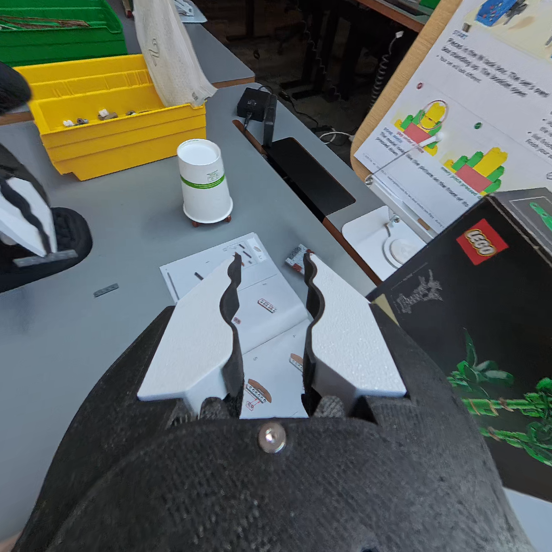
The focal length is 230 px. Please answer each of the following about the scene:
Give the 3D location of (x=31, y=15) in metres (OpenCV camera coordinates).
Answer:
(-0.609, -0.648, 0.576)

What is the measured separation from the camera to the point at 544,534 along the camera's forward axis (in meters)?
0.283

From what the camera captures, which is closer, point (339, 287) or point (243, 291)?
point (339, 287)

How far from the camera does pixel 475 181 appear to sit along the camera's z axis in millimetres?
267

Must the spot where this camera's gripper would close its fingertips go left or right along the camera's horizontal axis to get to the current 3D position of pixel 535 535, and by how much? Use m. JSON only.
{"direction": "right", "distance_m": 0.317}

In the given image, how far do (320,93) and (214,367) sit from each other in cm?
284.9

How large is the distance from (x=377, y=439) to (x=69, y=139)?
55.6 cm

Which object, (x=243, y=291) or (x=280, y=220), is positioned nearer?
(x=243, y=291)

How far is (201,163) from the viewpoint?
33.8cm

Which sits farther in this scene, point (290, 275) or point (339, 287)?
point (290, 275)

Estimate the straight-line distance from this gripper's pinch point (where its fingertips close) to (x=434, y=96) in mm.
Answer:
304

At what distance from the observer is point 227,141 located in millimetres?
561

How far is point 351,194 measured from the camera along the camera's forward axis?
1.735 ft

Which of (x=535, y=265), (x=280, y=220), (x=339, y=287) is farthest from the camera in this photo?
(x=280, y=220)

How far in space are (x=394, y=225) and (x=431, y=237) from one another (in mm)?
202

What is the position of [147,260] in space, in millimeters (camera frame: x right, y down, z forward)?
(-217, -25, 390)

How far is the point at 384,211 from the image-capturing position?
1.675 feet

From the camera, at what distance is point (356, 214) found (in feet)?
1.645

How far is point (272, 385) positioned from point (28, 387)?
30.7 centimetres

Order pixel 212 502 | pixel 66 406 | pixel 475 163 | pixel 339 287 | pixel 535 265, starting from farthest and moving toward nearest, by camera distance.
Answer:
pixel 66 406
pixel 475 163
pixel 535 265
pixel 339 287
pixel 212 502

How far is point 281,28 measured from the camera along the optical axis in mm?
2527

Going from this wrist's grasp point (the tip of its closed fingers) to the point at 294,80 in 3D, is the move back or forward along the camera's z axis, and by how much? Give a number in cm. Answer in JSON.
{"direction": "forward", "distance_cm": 204.3}

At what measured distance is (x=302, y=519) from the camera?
4.0 centimetres

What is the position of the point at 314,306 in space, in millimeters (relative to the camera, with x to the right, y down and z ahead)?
(17, 14, 102)

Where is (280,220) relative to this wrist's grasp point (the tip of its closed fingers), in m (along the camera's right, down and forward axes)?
(0.011, -0.098, 0.314)

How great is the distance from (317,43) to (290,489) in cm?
295.2

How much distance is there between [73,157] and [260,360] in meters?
0.474
